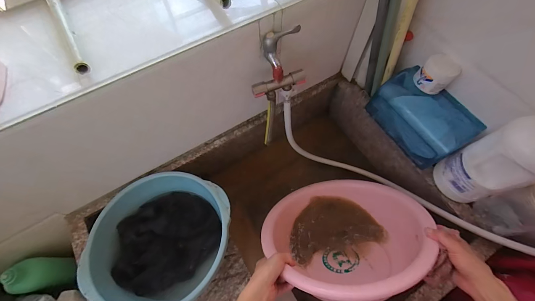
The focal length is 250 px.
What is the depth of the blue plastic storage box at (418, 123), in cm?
60.5
